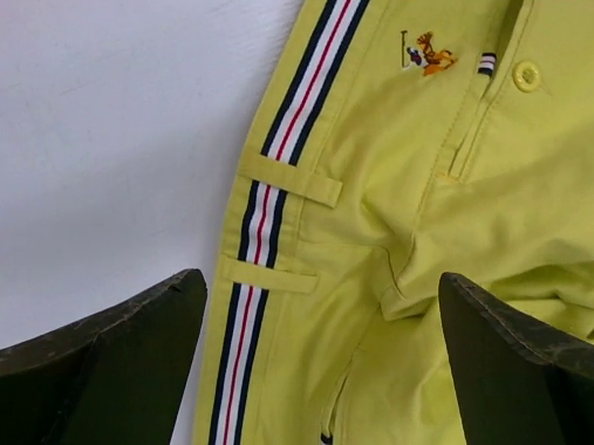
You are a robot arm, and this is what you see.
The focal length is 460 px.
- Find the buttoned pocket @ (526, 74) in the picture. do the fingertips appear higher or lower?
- lower
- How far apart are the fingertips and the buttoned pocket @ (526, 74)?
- 16.6 cm
